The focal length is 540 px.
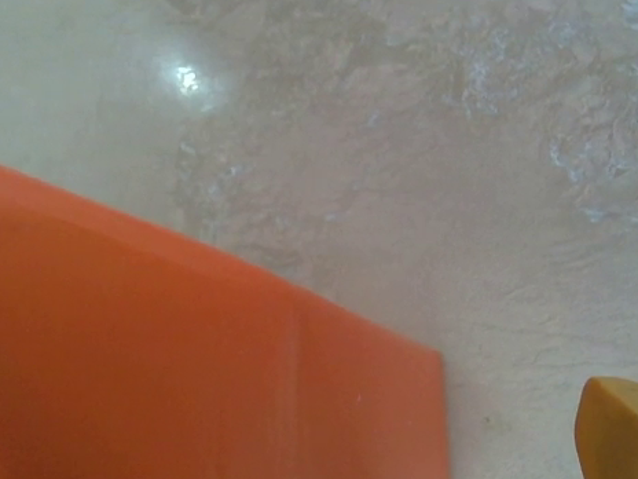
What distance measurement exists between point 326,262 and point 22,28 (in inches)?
11.52

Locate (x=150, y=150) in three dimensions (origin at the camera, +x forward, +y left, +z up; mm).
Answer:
(309, 95, 50)

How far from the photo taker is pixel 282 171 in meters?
0.274

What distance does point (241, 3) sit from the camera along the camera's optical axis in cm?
31.1

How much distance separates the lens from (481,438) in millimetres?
212

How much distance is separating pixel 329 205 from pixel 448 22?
0.108 m

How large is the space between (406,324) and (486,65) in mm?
125

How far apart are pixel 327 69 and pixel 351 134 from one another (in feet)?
0.134

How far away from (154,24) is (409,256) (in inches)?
8.69

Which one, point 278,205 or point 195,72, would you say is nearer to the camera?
point 278,205

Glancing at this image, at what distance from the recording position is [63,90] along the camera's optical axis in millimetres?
347

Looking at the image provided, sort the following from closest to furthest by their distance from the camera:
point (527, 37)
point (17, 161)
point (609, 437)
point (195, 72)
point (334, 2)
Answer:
point (609, 437), point (527, 37), point (334, 2), point (195, 72), point (17, 161)

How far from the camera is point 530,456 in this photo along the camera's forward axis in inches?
8.05

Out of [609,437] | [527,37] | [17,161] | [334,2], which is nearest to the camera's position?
[609,437]

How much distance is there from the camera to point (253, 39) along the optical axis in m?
0.301

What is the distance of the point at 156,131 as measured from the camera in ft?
1.020

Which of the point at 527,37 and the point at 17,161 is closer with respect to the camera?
the point at 527,37

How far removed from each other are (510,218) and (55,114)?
0.930ft

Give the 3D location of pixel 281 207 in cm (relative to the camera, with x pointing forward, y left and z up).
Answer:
(26.9, 1.8, 1.6)

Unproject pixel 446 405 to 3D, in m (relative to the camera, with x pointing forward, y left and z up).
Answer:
(0.220, -0.051, -0.067)

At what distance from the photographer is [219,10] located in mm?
316

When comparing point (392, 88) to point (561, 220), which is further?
point (392, 88)

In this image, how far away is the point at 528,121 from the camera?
0.233 meters
